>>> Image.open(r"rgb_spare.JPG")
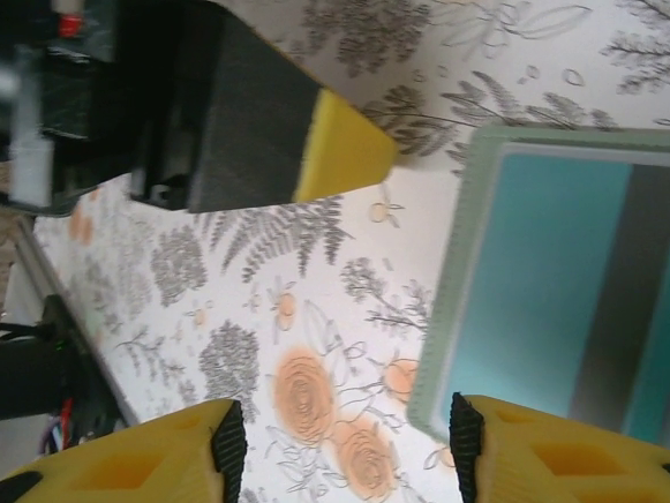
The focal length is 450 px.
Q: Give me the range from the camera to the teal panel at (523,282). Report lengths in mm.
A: About 128 mm.
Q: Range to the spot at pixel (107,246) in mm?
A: Its depth is about 383 mm.
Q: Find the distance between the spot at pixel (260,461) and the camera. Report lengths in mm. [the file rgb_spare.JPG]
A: Approximately 222 mm.
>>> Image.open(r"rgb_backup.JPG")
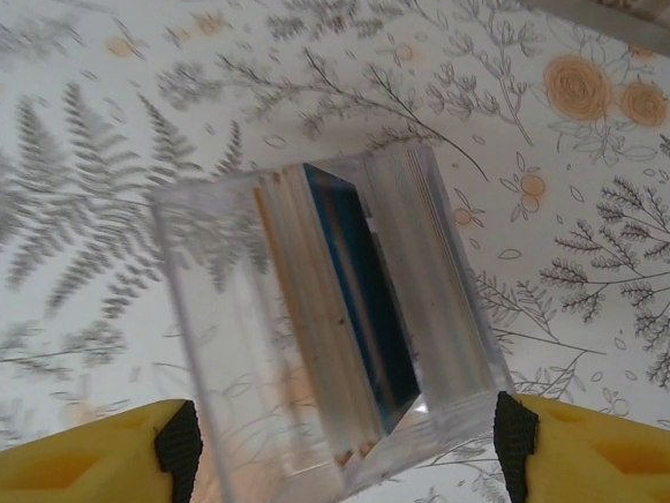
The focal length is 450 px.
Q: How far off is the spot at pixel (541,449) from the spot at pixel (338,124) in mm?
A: Close to 172 mm.
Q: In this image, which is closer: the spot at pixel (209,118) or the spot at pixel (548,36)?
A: The spot at pixel (209,118) is the nearer one.
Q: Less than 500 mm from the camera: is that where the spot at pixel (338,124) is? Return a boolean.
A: True
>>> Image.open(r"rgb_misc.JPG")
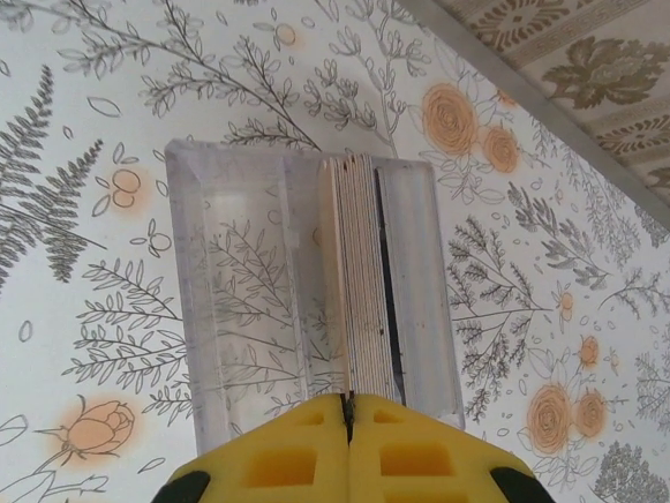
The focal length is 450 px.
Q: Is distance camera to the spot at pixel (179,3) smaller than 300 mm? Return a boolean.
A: True
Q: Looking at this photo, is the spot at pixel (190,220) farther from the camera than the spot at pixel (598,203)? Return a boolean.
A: False
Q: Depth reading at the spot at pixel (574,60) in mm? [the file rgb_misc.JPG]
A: Depth: 279 mm.
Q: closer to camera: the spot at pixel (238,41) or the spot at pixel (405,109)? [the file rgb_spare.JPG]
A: The spot at pixel (238,41) is the nearer one.
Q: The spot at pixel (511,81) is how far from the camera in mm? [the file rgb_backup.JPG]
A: Estimated at 234 mm.
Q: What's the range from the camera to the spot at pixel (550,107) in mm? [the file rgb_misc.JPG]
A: Maybe 309 mm.
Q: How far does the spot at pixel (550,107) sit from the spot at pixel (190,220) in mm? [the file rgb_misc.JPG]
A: Close to 263 mm.
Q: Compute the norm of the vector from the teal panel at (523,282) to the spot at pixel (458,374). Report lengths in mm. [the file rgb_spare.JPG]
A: Somewhere around 36 mm.
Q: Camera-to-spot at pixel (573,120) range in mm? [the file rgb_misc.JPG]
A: Roughly 327 mm.
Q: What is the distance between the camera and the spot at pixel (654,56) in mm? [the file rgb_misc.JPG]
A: 258 mm.
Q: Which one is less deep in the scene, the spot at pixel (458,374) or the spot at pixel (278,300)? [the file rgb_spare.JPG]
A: It's the spot at pixel (458,374).
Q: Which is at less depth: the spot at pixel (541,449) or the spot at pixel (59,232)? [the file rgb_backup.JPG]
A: Looks like the spot at pixel (541,449).
